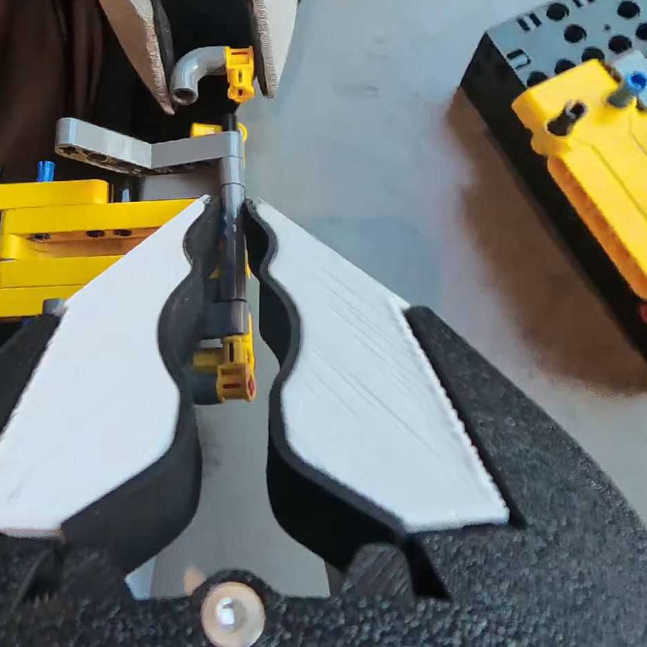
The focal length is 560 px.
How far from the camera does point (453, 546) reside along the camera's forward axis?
0.068 m

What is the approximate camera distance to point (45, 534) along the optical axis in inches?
2.42

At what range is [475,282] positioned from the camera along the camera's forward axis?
0.166 metres

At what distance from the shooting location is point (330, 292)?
102mm

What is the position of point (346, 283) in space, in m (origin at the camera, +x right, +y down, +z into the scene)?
(0.003, -0.008, 0.105)

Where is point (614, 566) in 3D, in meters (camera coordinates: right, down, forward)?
(0.030, 0.025, 0.069)

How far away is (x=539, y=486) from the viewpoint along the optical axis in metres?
0.076

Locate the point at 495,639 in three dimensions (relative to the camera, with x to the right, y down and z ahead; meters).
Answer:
(0.015, 0.028, 0.057)

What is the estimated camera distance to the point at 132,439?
72 millimetres

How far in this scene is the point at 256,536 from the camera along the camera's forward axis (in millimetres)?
151

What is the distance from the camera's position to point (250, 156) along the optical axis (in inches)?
6.64

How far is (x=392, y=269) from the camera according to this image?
0.543ft
